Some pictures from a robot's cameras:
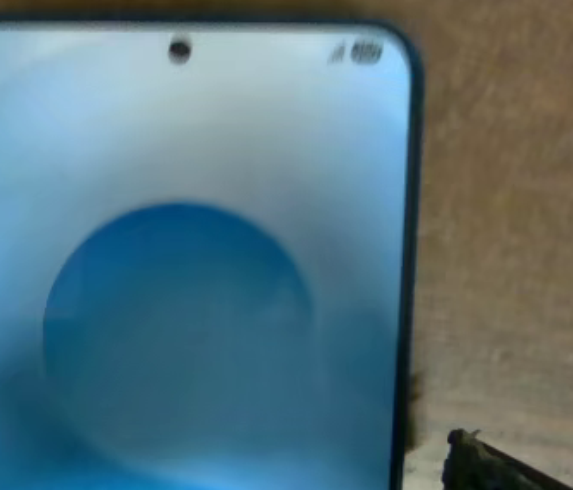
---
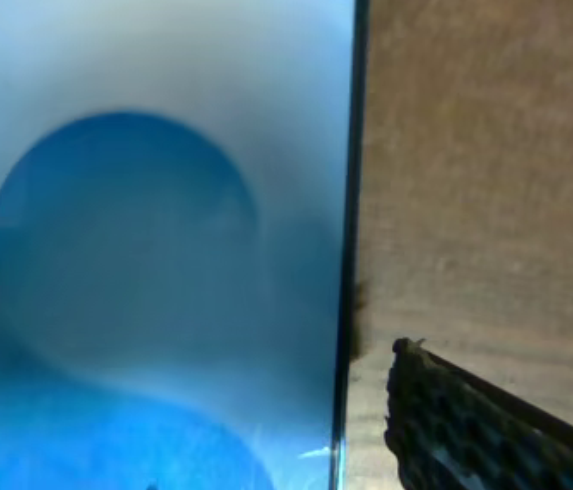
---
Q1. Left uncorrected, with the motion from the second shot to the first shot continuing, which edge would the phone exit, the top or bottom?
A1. Bottom

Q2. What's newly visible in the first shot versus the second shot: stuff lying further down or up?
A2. Up

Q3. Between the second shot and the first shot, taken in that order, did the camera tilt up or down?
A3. Up

